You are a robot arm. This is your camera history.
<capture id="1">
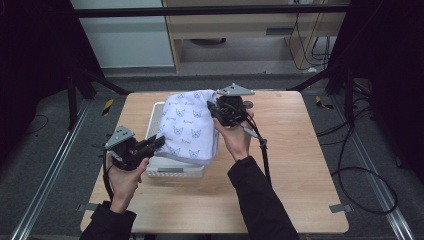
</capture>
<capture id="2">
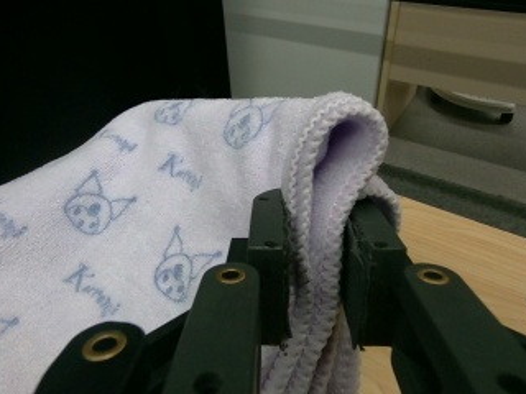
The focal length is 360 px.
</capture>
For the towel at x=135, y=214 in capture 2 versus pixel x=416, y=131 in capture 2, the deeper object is pixel x=416, y=131 in capture 2.
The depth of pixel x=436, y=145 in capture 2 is 1.49 metres.
